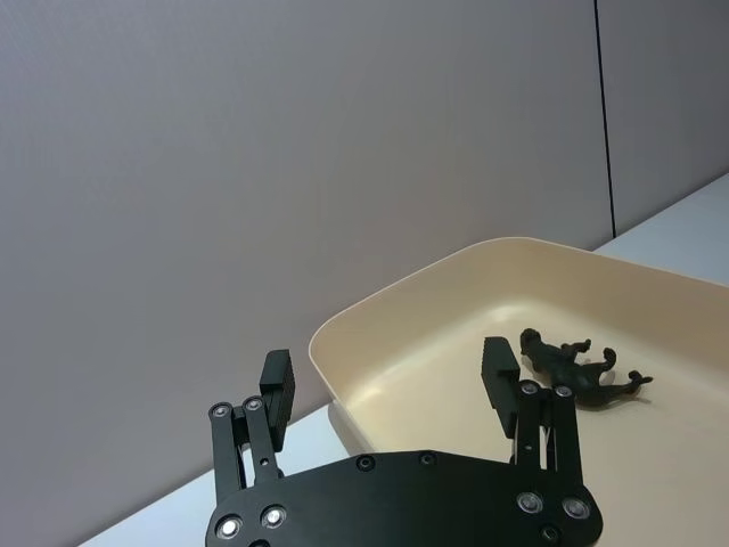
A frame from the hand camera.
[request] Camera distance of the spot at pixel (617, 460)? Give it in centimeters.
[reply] roughly 29.5 centimeters
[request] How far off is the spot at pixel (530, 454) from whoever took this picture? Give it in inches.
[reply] roughly 5.5 inches
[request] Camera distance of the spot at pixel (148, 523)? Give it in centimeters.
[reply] roughly 35.5 centimeters
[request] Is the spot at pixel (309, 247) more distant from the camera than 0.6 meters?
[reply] nope
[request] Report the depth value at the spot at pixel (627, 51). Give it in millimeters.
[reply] roughly 491 millimeters
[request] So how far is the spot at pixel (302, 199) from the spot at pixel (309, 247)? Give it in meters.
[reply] roughly 0.042 meters
